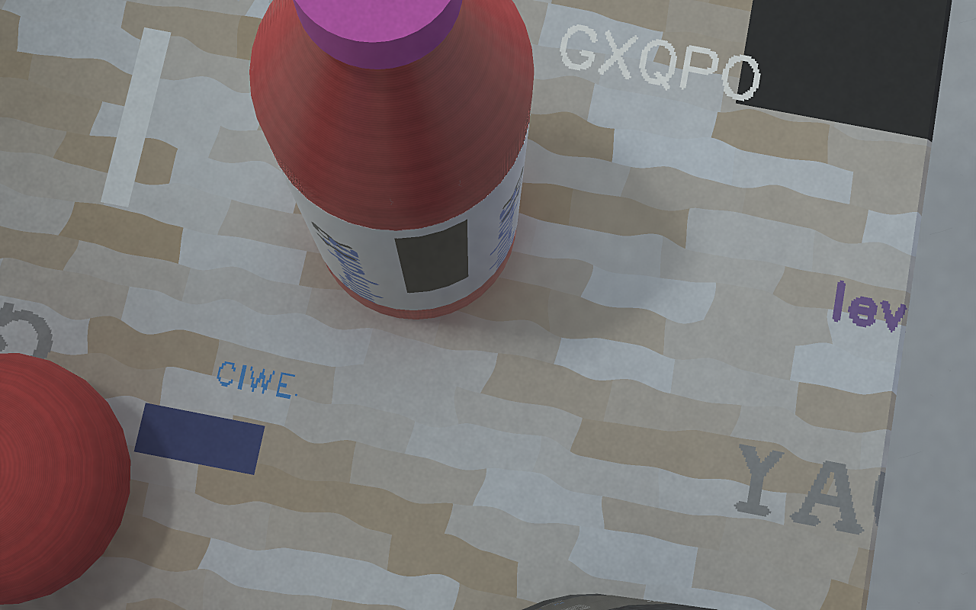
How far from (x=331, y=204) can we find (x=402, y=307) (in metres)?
0.102

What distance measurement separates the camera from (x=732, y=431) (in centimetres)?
41.2

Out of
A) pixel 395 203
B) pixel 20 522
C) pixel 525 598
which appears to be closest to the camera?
pixel 395 203

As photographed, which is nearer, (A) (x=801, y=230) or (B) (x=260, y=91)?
(B) (x=260, y=91)

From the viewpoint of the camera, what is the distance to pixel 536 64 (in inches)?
16.98

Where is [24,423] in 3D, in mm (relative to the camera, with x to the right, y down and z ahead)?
(-113, 29, 354)

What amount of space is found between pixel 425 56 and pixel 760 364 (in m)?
0.190

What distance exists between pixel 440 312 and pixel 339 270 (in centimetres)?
4.1

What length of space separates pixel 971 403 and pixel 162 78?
2.738ft

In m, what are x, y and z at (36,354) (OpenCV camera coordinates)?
(-0.129, 0.014, 0.414)

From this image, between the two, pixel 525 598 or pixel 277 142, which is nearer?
pixel 277 142

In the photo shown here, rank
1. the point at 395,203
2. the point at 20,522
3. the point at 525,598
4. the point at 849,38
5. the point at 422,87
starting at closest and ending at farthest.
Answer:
the point at 422,87, the point at 395,203, the point at 20,522, the point at 525,598, the point at 849,38

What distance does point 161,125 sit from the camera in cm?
42.7

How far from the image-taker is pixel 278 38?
0.913 ft

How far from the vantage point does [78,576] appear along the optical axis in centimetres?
37.5

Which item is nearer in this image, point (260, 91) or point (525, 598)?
point (260, 91)

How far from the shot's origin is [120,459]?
1.223 feet

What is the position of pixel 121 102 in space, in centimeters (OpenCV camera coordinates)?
(-10.8, -6.0, 42.8)

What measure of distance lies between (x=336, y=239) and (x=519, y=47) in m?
0.071

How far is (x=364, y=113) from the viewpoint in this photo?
0.269 metres

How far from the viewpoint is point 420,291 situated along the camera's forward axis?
0.377 meters

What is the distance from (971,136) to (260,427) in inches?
34.53

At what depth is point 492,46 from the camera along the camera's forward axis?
0.911 feet
